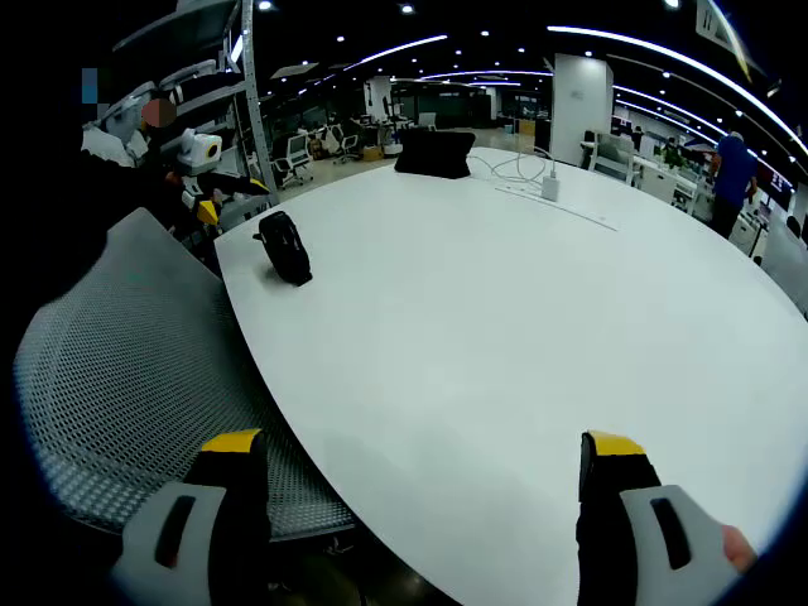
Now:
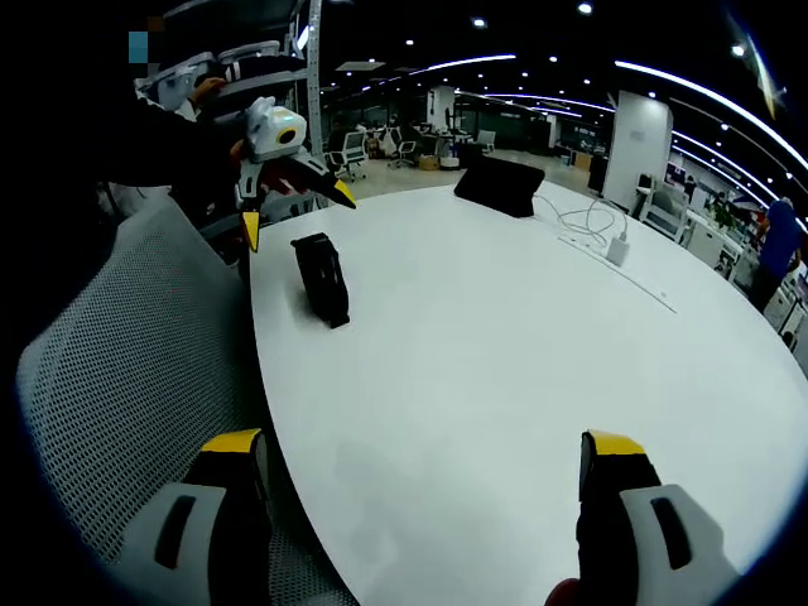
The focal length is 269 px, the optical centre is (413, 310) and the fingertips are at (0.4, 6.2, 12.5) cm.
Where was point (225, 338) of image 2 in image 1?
[212, 330]
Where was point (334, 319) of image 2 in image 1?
[299, 278]
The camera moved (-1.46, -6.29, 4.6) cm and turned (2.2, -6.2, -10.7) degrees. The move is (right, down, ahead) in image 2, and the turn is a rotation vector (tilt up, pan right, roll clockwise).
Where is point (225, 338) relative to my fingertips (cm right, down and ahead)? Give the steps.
Same point in image 1: (212, 330)
Lens distortion: too large to triangulate
Depth: about 25.6 cm
Right of the camera: about -22.0 cm
Down from the camera: about 3.4 cm
From the fingertips = (right, down, depth) - fingertips = (-22.0, 3.4, 25.6) - (0.4, 6.2, 12.5) = (-22.4, -2.8, 13.1) cm
Between the fingers? no
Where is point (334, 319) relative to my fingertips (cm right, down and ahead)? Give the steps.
Same point in image 1: (299, 278)
Lens distortion: too large to triangulate
Depth: about 30.0 cm
Right of the camera: about -9.1 cm
Down from the camera: about 1.0 cm
From the fingertips = (right, down, depth) - fingertips = (-9.1, 1.0, 30.0) - (0.4, 6.2, 12.5) = (-9.5, -5.2, 17.5) cm
Between the fingers? no
